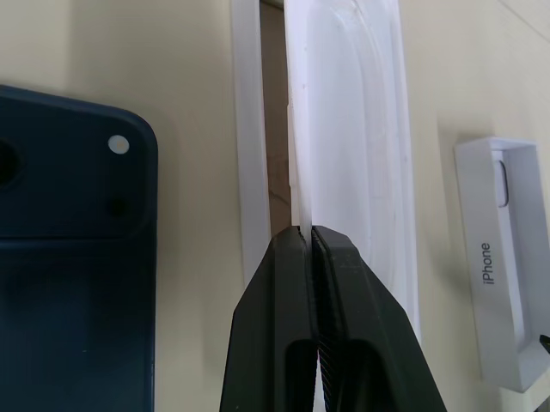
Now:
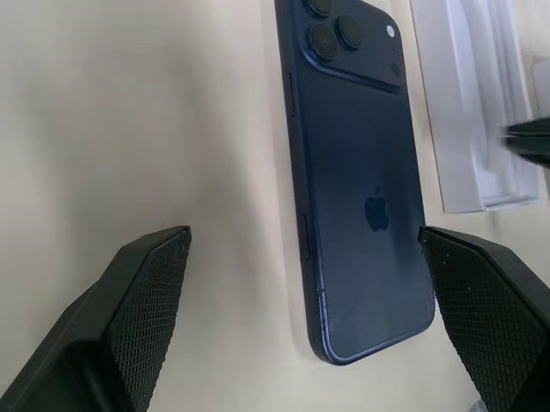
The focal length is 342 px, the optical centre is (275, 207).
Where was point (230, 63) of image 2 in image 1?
out of view
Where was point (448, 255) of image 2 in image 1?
on the gripper
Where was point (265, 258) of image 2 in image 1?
out of view
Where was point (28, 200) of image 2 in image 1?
out of view
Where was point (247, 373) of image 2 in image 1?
out of view
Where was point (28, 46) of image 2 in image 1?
out of view
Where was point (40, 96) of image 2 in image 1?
out of view
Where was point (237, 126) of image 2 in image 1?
out of view
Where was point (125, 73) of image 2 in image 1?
out of view
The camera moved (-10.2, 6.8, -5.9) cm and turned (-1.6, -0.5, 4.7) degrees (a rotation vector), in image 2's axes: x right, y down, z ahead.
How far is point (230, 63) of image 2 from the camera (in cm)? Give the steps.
In image 1: out of view, so can't triangulate
Estimated depth ≈ 12.3 cm
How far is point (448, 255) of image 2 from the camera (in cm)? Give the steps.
In image 1: it moves with the camera, so can't triangulate
Estimated depth ≈ 8.6 cm
